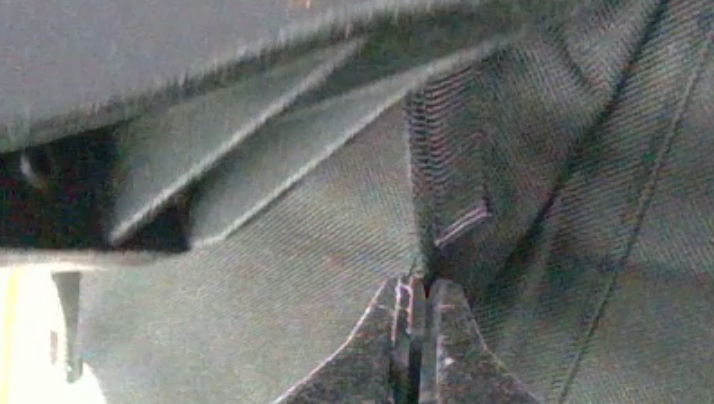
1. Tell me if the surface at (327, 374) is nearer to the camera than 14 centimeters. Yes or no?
yes
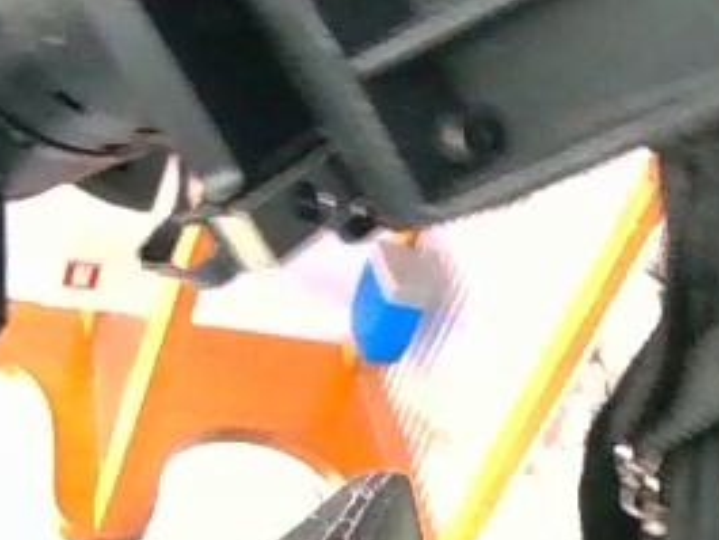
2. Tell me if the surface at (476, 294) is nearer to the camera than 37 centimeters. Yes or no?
no
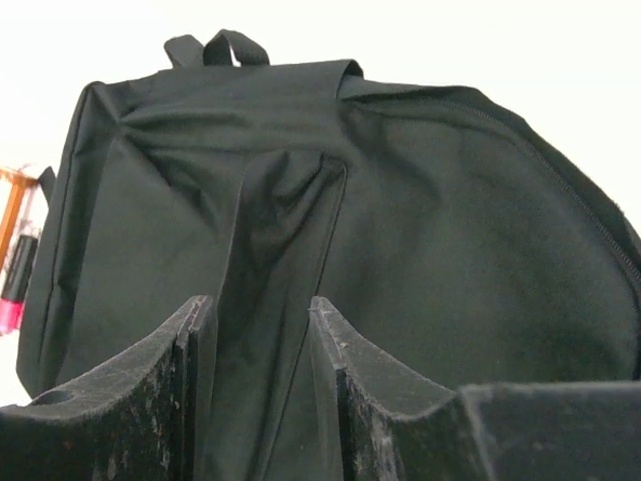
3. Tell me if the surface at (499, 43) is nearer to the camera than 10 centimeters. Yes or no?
no
